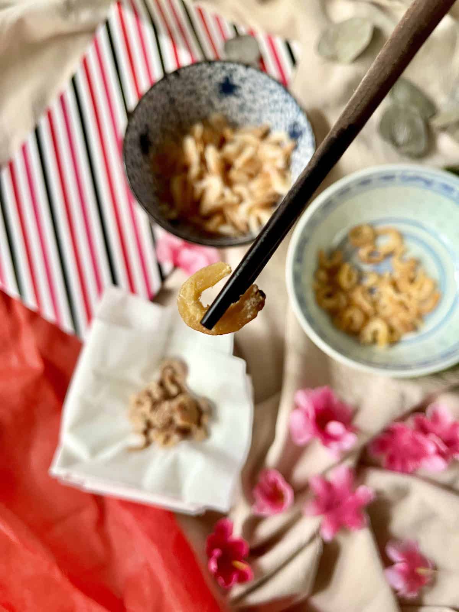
Jaw opening for the pink blossom flower near (338,502) (mm)? A rough figure will do. Digits only.
=> 45
Estimate the blue speckled ceramic bowl near (198,105)'s real width, not how big it looks in the image. (in mm) A rough figure will do. Digits only.
=> 112
will need to grip the folded napkin near (125,375), how wide is it
(in mm) A rough figure will do. Digits only.
=> 127
What's the straight distance from the folded napkin near (125,375) over to the pink blossom flower near (338,502) (mm)? A rough figure will do. Digits only.
=> 153
